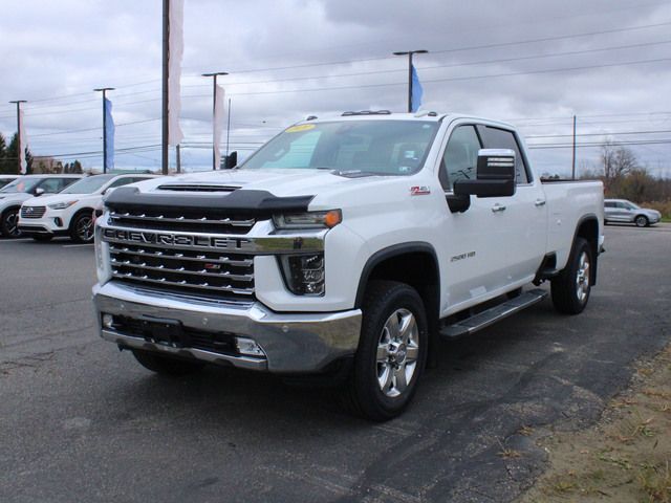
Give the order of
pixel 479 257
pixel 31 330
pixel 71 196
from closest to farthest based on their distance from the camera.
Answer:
pixel 479 257 → pixel 31 330 → pixel 71 196

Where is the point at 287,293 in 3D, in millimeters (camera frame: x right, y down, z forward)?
(-262, 234, 3758)

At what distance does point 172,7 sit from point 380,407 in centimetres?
1885

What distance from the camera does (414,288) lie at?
4.71 m

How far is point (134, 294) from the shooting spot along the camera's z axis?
13.8 feet

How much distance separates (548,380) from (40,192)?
15225mm

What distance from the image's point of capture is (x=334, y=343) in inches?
148

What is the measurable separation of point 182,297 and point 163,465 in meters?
0.95

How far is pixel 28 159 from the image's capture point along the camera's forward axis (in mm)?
65375

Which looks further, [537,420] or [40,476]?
[537,420]

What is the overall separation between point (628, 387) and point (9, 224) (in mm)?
16470

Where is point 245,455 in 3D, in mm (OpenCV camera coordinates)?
(-499, 1135, 3805)

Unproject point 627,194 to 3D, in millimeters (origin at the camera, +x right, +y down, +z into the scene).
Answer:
(28468, -5571, 66625)

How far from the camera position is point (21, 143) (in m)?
42.5

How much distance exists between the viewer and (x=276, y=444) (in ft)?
13.0

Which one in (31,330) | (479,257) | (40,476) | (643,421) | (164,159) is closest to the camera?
(40,476)

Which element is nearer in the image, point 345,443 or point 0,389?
point 345,443

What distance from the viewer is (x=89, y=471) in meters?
3.58

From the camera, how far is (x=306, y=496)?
3332 mm

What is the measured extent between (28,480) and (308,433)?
5.08 ft

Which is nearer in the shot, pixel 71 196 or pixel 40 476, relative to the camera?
pixel 40 476

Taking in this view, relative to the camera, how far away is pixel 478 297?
5.45m

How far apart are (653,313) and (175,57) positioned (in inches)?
653
